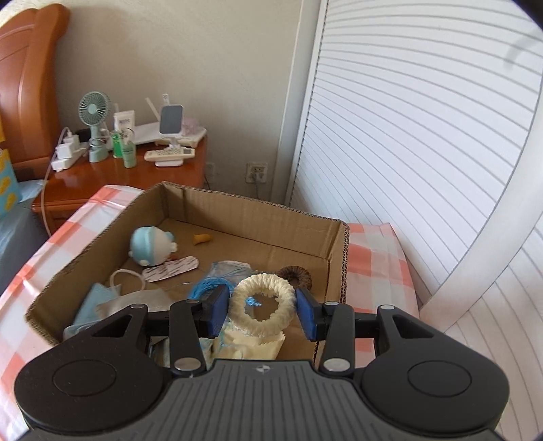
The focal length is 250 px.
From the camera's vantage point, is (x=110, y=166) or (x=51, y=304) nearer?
(x=51, y=304)

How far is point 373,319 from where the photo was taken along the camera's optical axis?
8.8 cm

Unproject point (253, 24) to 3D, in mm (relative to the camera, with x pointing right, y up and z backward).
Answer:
(-32, 678, -616)

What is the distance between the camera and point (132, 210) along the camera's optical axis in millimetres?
281

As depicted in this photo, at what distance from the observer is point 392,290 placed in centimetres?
30.4

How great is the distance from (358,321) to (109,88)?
38.16 inches

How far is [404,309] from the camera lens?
282mm

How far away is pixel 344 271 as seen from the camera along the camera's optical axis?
0.23 meters

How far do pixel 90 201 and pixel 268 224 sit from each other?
342 mm

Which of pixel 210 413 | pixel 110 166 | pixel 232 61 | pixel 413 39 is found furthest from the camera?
pixel 232 61

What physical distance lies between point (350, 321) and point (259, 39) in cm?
88.2

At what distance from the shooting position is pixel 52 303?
171 millimetres

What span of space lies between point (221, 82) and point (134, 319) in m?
0.86

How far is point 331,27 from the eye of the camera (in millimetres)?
547

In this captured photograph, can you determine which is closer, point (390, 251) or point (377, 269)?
point (377, 269)

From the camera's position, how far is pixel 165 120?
0.59 m

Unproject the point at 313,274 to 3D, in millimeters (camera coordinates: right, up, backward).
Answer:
(61, -50, -303)

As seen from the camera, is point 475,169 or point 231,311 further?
point 475,169

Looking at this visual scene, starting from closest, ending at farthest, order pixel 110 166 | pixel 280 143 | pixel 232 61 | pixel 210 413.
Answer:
1. pixel 210 413
2. pixel 110 166
3. pixel 232 61
4. pixel 280 143

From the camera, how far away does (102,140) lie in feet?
2.03

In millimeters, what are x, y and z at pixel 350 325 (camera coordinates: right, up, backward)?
(30, -32, -79)

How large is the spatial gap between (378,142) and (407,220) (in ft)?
0.55

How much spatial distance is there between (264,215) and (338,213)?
1.214 ft
